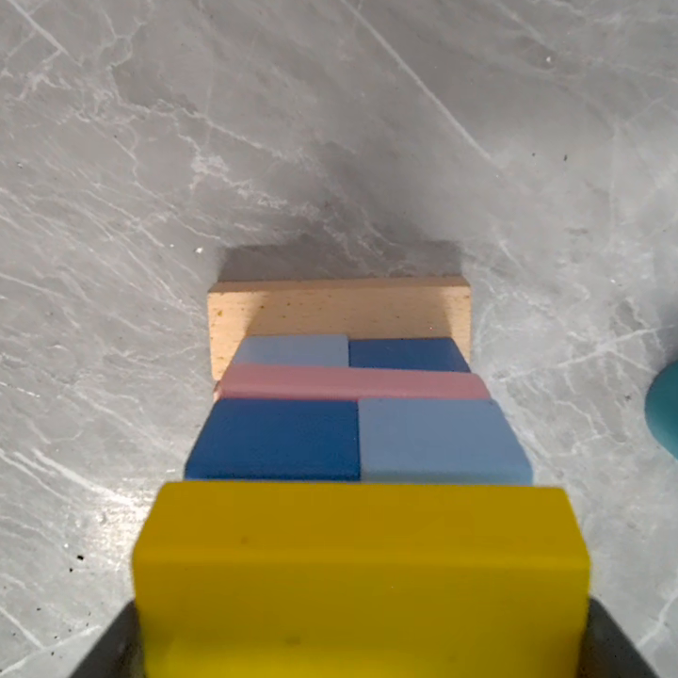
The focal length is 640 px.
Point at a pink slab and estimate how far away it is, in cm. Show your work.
Pixel: (286, 383)
Opposite edges: (221, 380), (486, 388)
Span in the image = √((486 - 221)² + (388 - 380)²) = 265 px
Physical span ≈ 5.9 cm
Distance = focal length · physical span / span in the image = 640 · 5.9 / 265 = 14.2 cm
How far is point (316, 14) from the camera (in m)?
0.18
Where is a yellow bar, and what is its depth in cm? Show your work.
Pixel: (337, 606)
Opposite edges: (136, 603), (586, 612)
Span in the image = √((586 - 136)² + (612 - 603)²) = 450 px
Physical span ≈ 5.9 cm
Distance = focal length · physical span / span in the image = 640 · 5.9 / 450 = 8.4 cm
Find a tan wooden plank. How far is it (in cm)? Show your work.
Pixel: (362, 308)
Opposite edges: (209, 331), (470, 315)
Span in the image = √((470 - 209)² + (331 - 315)²) = 261 px
Physical span ≈ 7.4 cm
Distance = focal length · physical span / span in the image = 640 · 7.4 / 261 = 18.1 cm
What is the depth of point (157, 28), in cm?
18.0
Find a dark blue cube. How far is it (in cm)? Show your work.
Pixel: (262, 438)
Opposite edges: (198, 438), (358, 440)
Span in the image = √((358 - 198)² + (440 - 438)²) = 160 px
Physical span ≈ 3.0 cm
Distance = focal length · physical span / span in the image = 640 · 3.0 / 160 = 12.0 cm
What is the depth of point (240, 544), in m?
0.08
